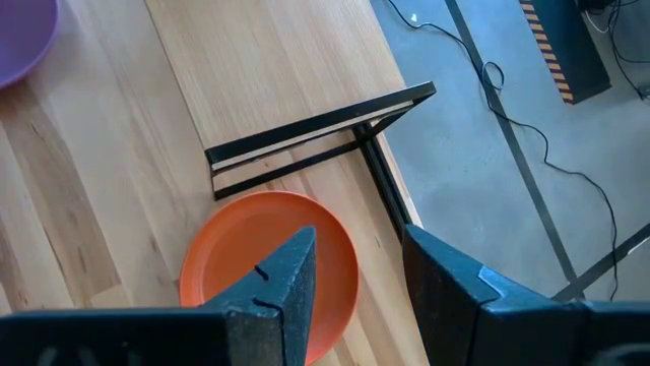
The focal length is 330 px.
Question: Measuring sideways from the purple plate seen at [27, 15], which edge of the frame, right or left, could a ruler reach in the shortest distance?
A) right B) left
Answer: B)

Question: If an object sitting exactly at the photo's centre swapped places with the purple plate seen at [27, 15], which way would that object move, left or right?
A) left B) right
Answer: A)

